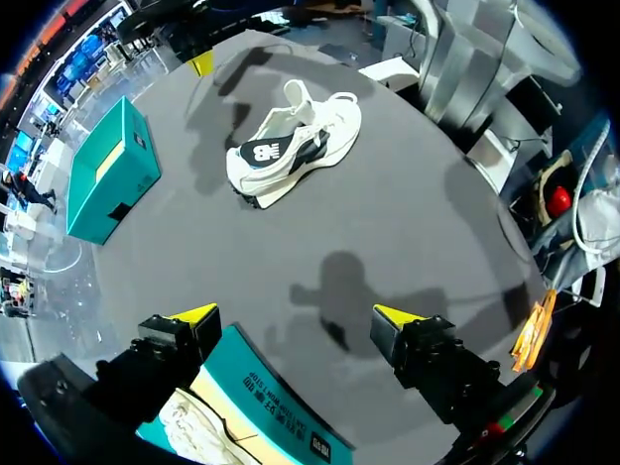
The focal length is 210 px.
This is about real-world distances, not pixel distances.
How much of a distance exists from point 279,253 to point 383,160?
0.886 ft

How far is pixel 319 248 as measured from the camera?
1.152ft

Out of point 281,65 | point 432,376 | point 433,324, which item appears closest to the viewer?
point 432,376

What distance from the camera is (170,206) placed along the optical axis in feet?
1.288

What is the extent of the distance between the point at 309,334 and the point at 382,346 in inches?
10.12

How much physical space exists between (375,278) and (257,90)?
541mm

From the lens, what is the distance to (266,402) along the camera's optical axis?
21.9 centimetres

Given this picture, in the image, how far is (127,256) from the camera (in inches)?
14.60

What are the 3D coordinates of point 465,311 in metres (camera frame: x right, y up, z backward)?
(0.301, -0.152, -0.301)

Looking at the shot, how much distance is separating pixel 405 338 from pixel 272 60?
755 millimetres

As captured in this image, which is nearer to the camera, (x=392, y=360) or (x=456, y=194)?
(x=392, y=360)

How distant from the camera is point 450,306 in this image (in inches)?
12.08

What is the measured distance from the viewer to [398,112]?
1.362 ft

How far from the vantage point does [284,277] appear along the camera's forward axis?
34.3 cm

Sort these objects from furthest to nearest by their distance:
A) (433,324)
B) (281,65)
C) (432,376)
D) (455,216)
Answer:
(281,65) > (455,216) > (433,324) > (432,376)

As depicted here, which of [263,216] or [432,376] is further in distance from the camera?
[263,216]

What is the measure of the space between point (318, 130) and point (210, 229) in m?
0.266

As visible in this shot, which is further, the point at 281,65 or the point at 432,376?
the point at 281,65

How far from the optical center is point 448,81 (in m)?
0.449

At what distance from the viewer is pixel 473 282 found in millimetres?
313

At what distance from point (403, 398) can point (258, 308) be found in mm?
323

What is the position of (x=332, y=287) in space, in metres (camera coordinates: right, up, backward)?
(0.037, -0.089, -0.334)

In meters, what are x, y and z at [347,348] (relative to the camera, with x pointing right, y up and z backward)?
(0.063, -0.192, -0.306)
